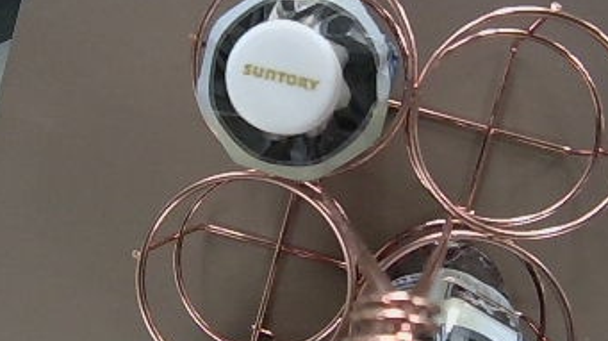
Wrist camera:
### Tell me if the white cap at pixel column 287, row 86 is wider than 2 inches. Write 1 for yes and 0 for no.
0

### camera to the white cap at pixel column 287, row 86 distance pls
About 9 inches

